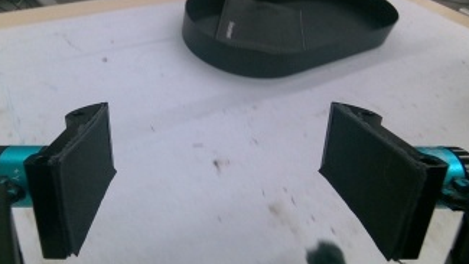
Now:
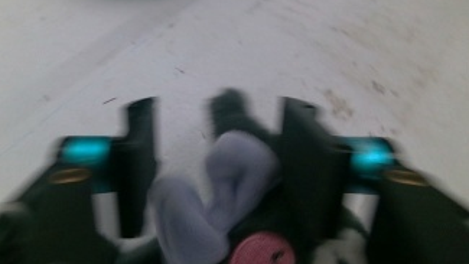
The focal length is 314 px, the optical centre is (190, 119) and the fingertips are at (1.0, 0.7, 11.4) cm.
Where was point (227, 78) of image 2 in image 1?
[289, 158]
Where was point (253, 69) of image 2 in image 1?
[310, 158]
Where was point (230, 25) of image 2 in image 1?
[299, 120]
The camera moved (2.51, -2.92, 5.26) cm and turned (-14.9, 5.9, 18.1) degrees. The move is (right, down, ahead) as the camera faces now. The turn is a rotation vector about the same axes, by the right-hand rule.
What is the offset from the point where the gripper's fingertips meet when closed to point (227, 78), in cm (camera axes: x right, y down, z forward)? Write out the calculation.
Match in image 1: (289, 158)
Lens distortion: small
Corrected for the turn = (289, 158) rotated by (14.9, -5.9, -18.1) degrees = (250, 50)
Disparity in y = 50 - 78 = -28 px
Pixels from centre = 50 - 119 = -69 px
Depth = (focal length · move down - pixels from centre · move ahead) / disparity = (314 · (-2.92) - (-69) · 5.26) / (-28) = (-916.88 - (-362.94)) / (-28) = -553.94 / (-28) = 19.8 cm
Right of the camera = (x - centre x) · depth / focal length = (227 - 190) · 19.8 / 314 = 2.3 cm
Down from the camera = (y - centre y) · depth / focal length = (78 - 119) · 19.8 / 314 = -2.6 cm
From the fingertips = (right, down, depth) - fingertips = (2.3, -2.6, 19.8) - (1.0, 0.7, 11.4) = (1.3, -3.3, 8.4) cm
Between the fingers? no
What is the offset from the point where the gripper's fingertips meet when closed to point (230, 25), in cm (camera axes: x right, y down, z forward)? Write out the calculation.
Match in image 1: (299, 120)
Lens distortion: small, but the shift is too small to rely on once the turn is undone
Depth by eye ≈ 21.7 cm
Right of the camera = (x - centre x) · depth / focal length = (230 - 190) · 21.7 / 314 = 2.8 cm
Down from the camera = (y - centre y) · depth / focal length = (25 - 119) · 21.7 / 314 = -6.5 cm
From the fingertips = (right, down, depth) - fingertips = (2.8, -6.5, 21.7) - (1.0, 0.7, 11.4) = (1.8, -7.2, 10.3) cm
Between the fingers? no
